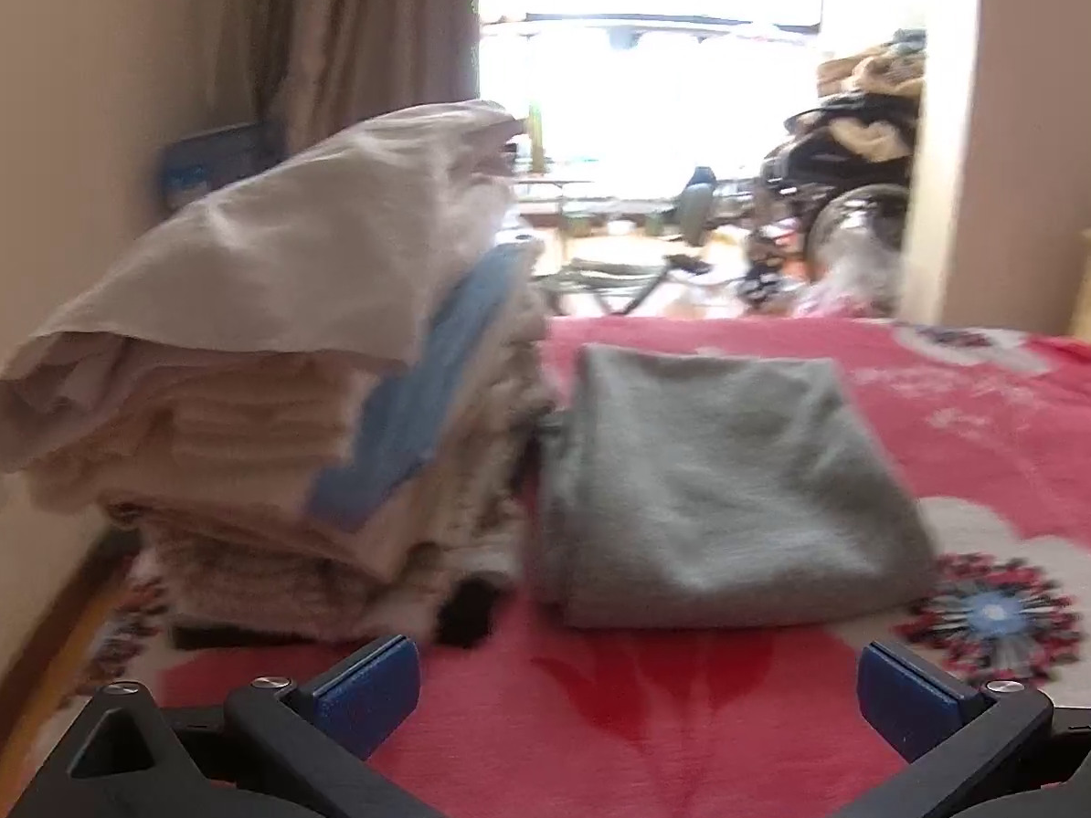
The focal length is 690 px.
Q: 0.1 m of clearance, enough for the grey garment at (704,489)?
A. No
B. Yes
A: A
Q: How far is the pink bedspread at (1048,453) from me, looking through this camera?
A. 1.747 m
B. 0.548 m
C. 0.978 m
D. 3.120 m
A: B
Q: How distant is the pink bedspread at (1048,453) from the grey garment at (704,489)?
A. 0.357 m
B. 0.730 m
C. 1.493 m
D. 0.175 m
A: A
